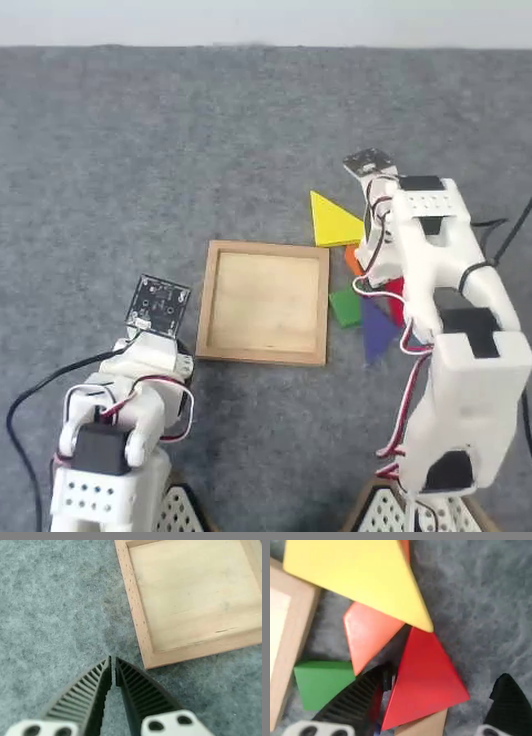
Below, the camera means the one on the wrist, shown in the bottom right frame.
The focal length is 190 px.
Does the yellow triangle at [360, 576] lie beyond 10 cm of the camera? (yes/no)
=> no
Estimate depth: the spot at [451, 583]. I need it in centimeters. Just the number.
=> 9
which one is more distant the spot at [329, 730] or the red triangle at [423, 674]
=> red triangle at [423, 674]
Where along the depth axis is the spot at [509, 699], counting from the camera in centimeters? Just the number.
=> 9
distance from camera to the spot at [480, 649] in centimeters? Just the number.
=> 11
